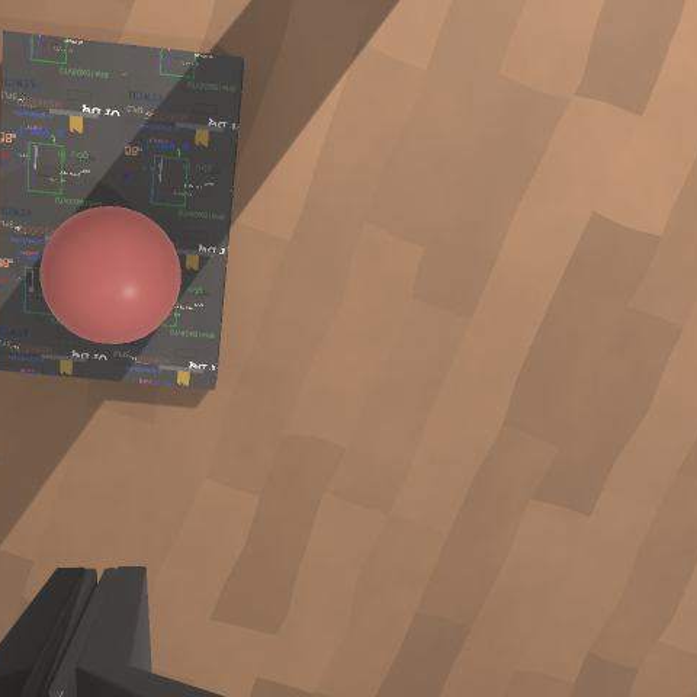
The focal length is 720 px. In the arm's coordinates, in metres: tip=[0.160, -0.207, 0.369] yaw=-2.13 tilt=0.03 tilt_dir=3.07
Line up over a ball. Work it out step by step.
Ball: at (111, 275)
Spot straight below the gripper: (218, 312)
Offset right in the image ~ -0.042 m
Offset up in the image ~ 0.028 m
Image right, in the arm's axes = (cos(yaw), sin(yaw)) = (cos(-2.13), sin(-2.13)) = (-0.531, -0.848)
Image up, in the arm's axes = (-sin(yaw), cos(yaw)) = (0.848, -0.531)
Move = offset right * image right + offset up * image up = -0.042 * (-0.531, -0.848) + 0.028 * (0.848, -0.531) = (0.046, 0.021) m
New position = tip + move = (0.160, -0.207) + (0.046, 0.021) = (0.206, -0.186) m
Distance to move = sqrt(0.046**2 + 0.021**2) = 0.051 m
Lined up before the move (within 0.02 m)? 0.051 >= 0.02, so no
